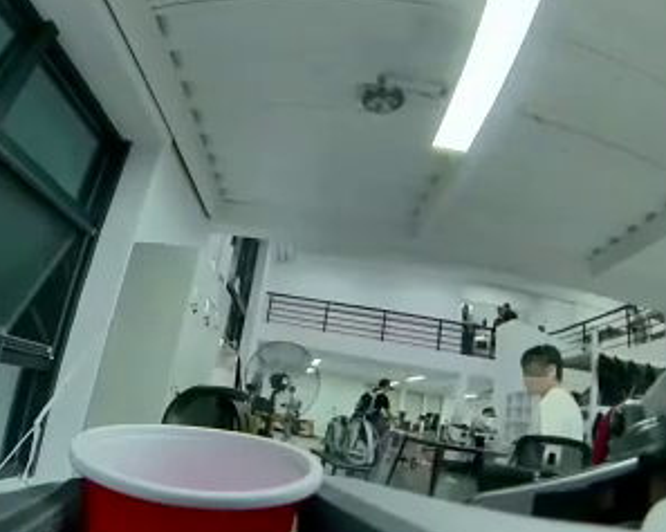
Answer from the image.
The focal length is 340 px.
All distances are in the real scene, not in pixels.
- Distance (the spot at (x=113, y=313), the spot at (x=169, y=151)): 1.2 m.
- measured distance the spot at (x=61, y=283) to the spot at (x=193, y=378): 1.0 m.
- closest to lens, the spot at (x=169, y=151) or the spot at (x=122, y=52): The spot at (x=122, y=52).
- real distance the spot at (x=191, y=88) to the spot at (x=122, y=52): 0.6 m.
- the spot at (x=492, y=232) z distance from camera: 3.2 m.
